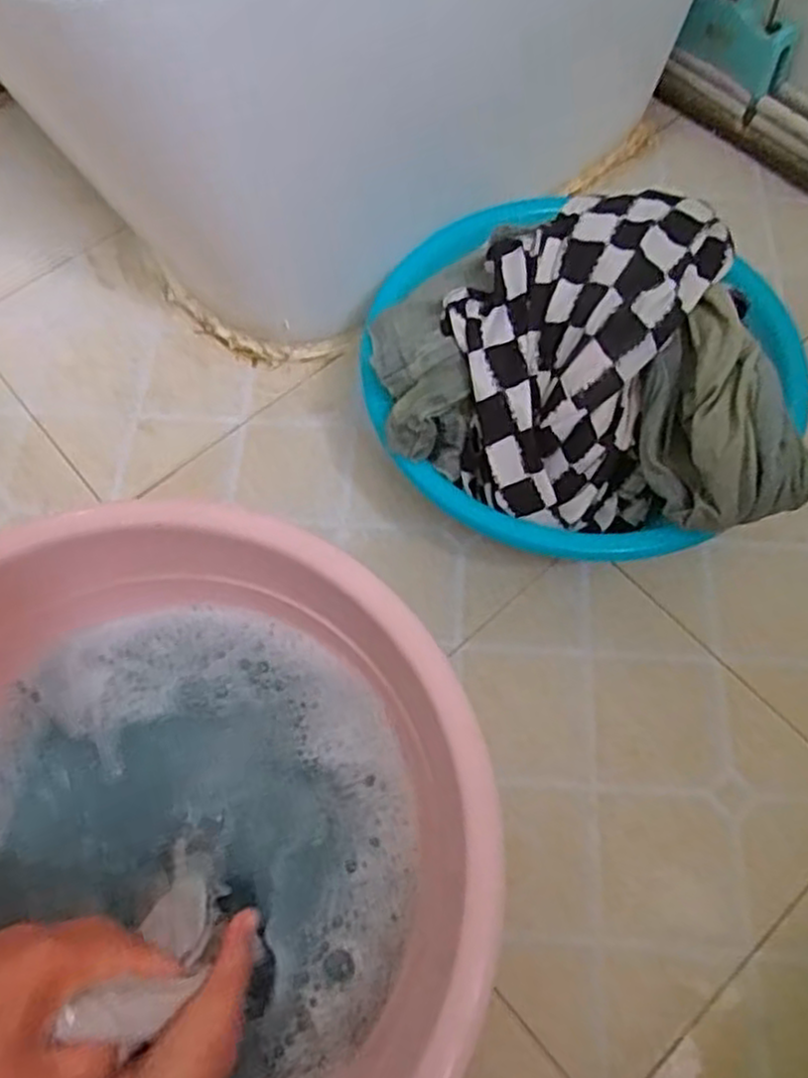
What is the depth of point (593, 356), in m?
0.525
